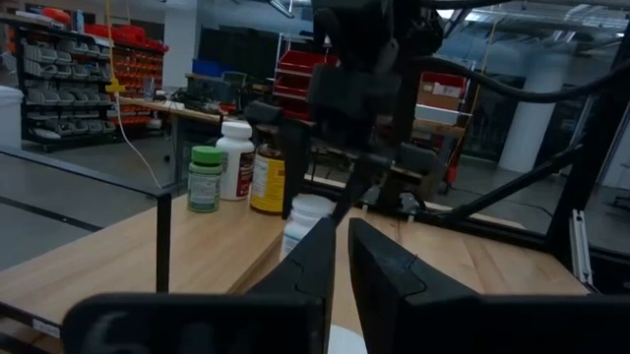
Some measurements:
- How far forward must the end effector still travel before its fingertips draw even with the round white cap at (311, 205) in centimeters? Leave out the unit.
= 17.7
- Left or right of the gripper: the round white cap at (311, 205)?
= left
